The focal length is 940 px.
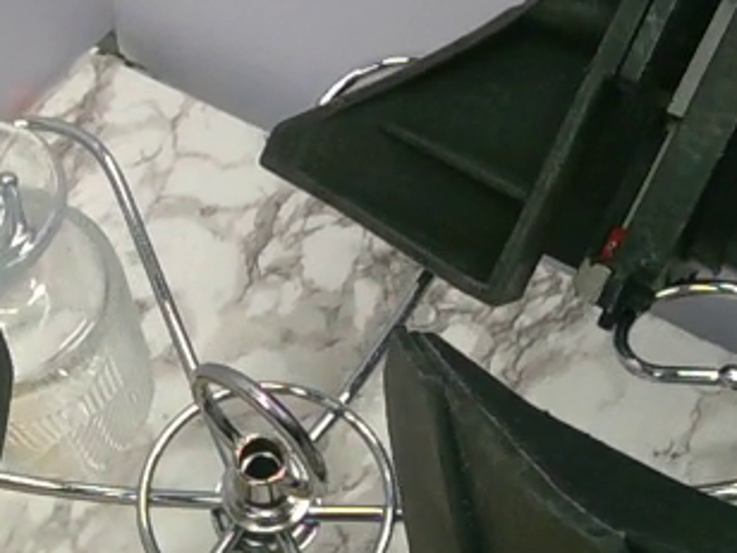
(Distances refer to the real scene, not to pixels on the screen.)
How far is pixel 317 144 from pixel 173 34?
55.2 centimetres

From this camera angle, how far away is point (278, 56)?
0.697m

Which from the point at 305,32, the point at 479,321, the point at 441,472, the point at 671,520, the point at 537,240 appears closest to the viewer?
the point at 671,520

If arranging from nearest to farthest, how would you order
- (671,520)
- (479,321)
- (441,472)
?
(671,520) < (441,472) < (479,321)

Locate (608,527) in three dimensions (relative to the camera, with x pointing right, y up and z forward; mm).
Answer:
(18, -19, 75)

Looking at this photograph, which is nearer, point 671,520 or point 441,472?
point 671,520

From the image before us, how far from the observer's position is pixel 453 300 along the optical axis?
62.5 centimetres

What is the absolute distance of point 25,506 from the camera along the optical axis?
0.531 m

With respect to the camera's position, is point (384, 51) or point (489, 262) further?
point (384, 51)

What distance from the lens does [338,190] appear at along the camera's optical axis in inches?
9.26

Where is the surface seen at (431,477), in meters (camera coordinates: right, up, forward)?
(0.007, -0.025, 0.120)

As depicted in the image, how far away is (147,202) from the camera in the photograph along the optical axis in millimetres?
662

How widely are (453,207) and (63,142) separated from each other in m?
0.541

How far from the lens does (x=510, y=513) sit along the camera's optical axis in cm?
8.8

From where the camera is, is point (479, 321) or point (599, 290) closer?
point (599, 290)

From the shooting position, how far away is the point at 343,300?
0.621 metres

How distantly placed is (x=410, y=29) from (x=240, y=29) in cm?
15.4

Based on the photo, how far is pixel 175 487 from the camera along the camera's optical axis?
1.781 feet

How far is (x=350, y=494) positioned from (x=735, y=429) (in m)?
0.228

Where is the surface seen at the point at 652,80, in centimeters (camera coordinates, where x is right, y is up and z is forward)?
(5.6, 3.9, 19.3)

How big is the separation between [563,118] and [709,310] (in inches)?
17.70

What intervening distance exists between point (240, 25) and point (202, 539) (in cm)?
37.6

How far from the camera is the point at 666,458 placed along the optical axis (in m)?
0.571
